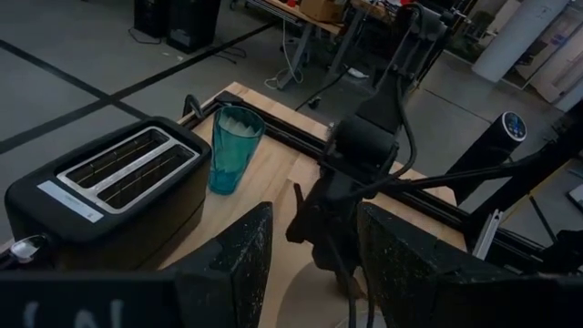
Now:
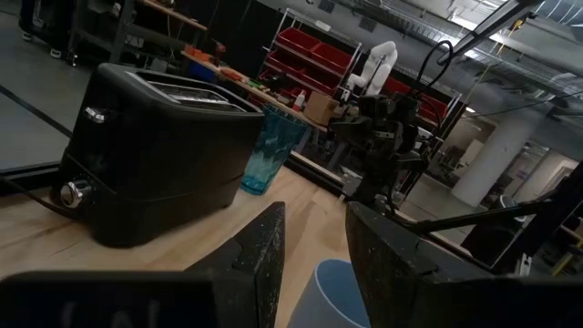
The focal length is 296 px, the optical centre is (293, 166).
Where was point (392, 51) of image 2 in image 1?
out of view
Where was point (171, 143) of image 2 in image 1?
[108, 256]
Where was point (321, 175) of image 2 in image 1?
[301, 138]
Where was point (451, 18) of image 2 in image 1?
out of view
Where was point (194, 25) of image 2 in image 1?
out of view
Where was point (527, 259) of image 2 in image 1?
[499, 213]
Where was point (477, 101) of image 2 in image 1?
out of view
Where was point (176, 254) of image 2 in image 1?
hidden
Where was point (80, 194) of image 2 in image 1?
hidden
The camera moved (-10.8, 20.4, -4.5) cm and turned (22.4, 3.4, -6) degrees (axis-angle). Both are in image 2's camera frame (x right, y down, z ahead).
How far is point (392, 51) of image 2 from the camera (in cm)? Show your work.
In image 1: out of view, so can't triangulate
Depth by eye ≈ 240.9 cm
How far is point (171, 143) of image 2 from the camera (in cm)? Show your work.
In image 1: (108, 256)
Lens distortion: small
With the camera's turn undone = (108, 256) rotated by (-22.4, -3.4, 6) degrees = (19, 387)
Disparity in y = 387 − 143 = 244 px
Pixels from centre = 387 − 166 = 221 px
Depth = (focal length × move down − pixels from centre × move ahead) / disparity = (296 × 20.4 − 221 × (-4.5)) / 244 = (6038.4 − (-994.5)) / 244 = 7032.9 / 244 = 28.8 cm
